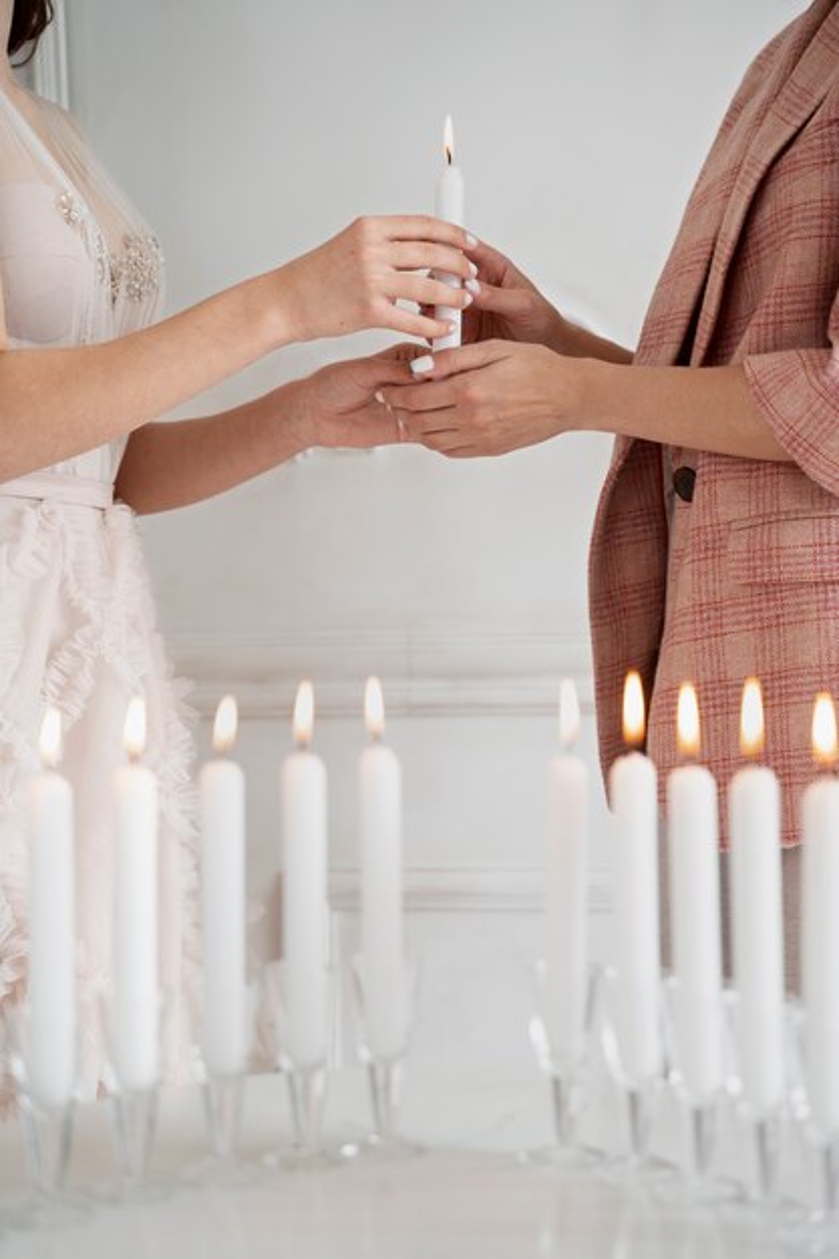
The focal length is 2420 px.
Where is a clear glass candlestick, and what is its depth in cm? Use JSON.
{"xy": [699, 1109], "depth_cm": 120.5}
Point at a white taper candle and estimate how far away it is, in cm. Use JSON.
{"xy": [51, 930], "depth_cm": 120.8}
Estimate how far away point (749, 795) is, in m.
1.179
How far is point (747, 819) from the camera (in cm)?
118.2
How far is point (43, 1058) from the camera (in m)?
1.201
